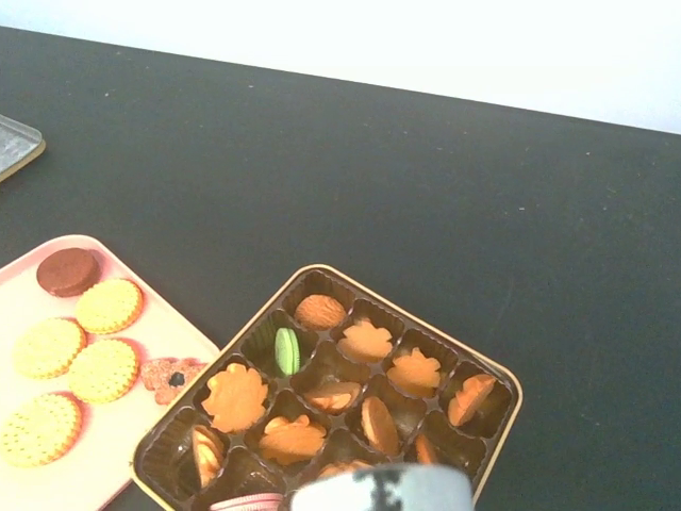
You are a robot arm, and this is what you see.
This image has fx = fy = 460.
From the viewpoint of this photo, the spot at pixel <647, 473> is thirty-one centimetres away.
The image puts the spot at pixel <256, 393> at a depth of thirty-one centimetres.
The range from the camera to the spot at pixel <48, 470> is thirty-one centimetres.
The distance between the lens and the spot at pixel <348, 202> is forty-seven centimetres.
The spot at pixel <57, 195> lies at roughly forty-seven centimetres from the camera.
